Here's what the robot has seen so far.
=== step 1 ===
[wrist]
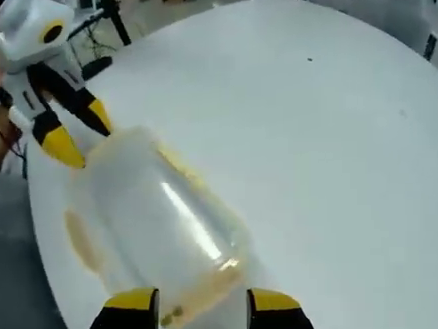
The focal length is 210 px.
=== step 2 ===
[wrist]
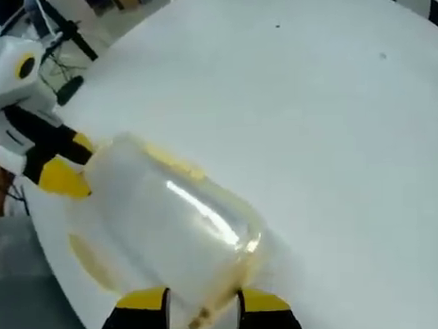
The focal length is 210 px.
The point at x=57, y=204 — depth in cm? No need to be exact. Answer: 29 cm.
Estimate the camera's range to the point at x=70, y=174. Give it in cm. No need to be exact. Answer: 15 cm.
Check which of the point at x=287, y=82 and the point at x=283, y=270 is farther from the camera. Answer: The point at x=287, y=82.
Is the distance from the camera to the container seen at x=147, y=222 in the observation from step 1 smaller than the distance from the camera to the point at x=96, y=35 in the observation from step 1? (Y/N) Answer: Y.
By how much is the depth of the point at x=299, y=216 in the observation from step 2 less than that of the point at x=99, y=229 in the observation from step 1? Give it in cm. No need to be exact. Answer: 4 cm.
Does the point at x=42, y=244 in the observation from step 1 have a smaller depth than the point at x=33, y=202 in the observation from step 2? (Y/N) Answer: Y.
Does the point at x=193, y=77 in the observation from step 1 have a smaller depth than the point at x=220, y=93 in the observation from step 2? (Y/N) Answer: N.
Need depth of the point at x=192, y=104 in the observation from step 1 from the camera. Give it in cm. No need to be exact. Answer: 33 cm.
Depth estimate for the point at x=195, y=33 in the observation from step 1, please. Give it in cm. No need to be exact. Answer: 51 cm.
